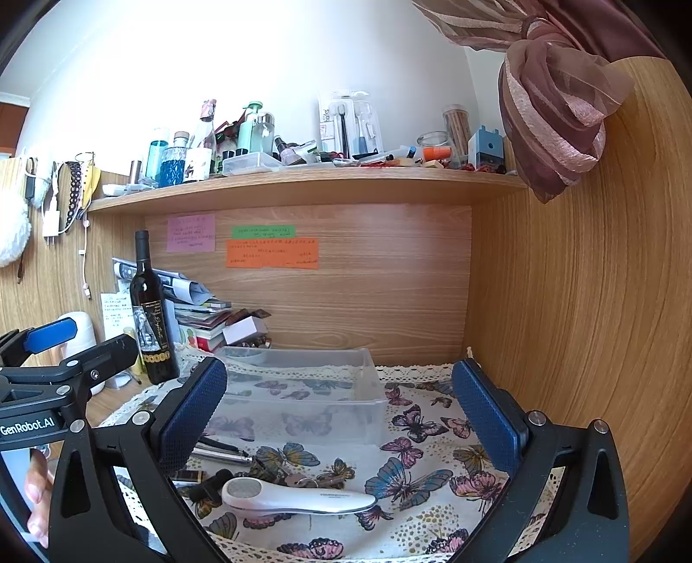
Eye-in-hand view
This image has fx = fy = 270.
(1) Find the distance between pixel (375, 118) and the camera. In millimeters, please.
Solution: 443
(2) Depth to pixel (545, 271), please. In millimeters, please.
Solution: 251
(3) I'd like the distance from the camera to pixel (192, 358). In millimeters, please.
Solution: 463
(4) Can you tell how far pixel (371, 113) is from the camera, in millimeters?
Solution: 441
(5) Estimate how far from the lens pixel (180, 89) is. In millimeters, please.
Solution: 487
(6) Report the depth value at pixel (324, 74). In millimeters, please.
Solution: 474
